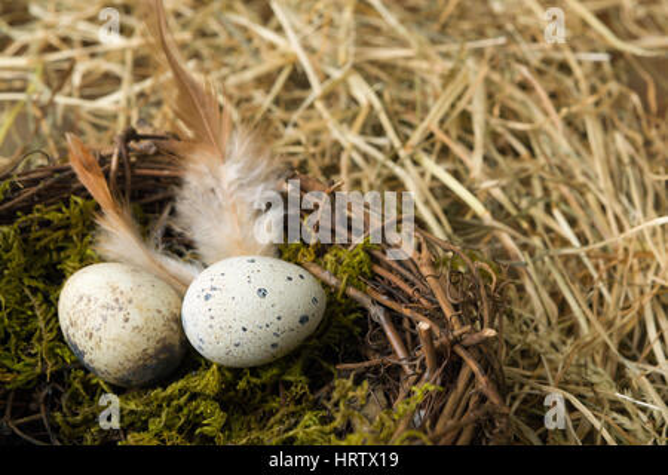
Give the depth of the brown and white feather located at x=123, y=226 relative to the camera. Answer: 22.1 cm
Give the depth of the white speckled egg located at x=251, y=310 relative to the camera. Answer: 19.8 cm
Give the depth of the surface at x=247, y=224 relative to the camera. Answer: 22.8 cm
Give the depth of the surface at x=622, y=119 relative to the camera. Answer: 29.3 cm
